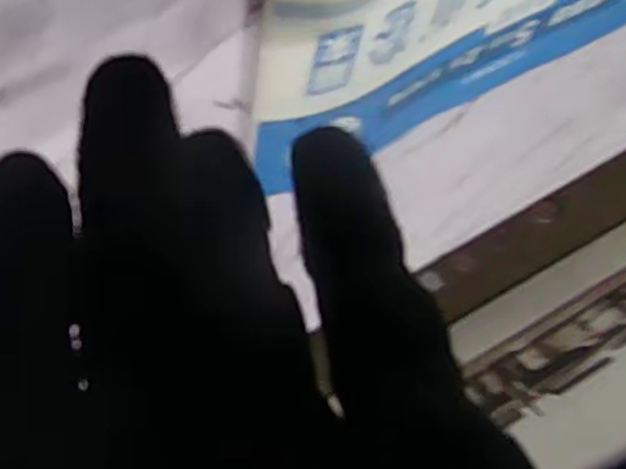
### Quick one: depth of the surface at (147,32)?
The surface at (147,32) sits about 13.3 centimetres away.

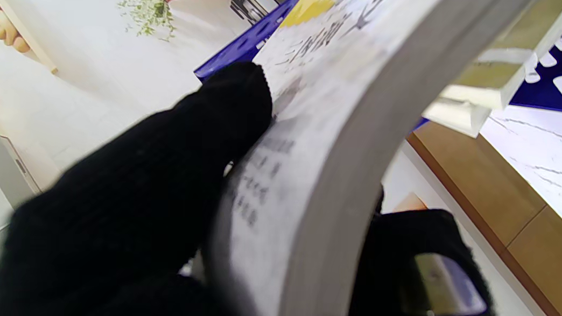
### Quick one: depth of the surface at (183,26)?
The surface at (183,26) sits about 69.5 centimetres away.

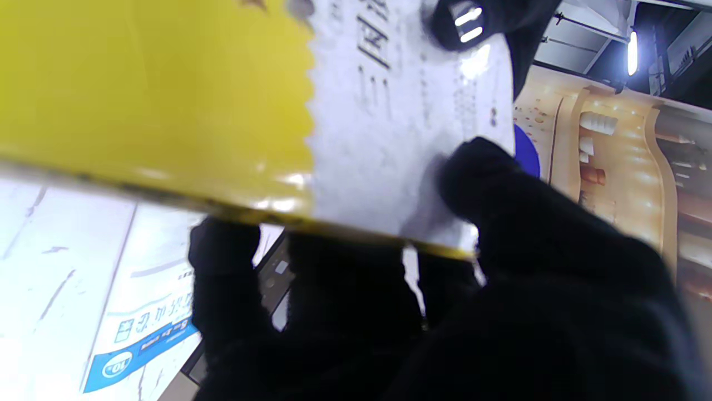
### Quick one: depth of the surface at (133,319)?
The surface at (133,319) sits about 28.9 centimetres away.

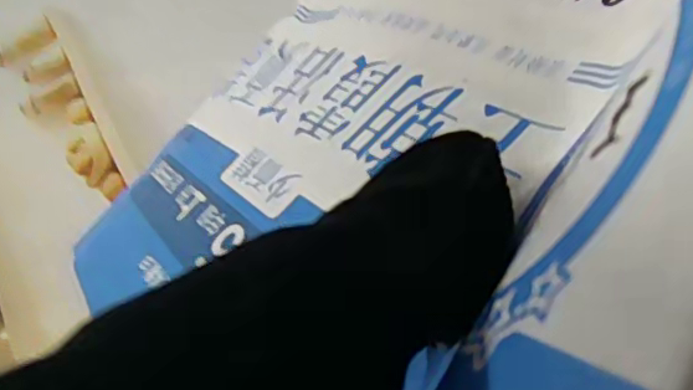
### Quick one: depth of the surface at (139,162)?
The surface at (139,162) sits about 89.9 centimetres away.

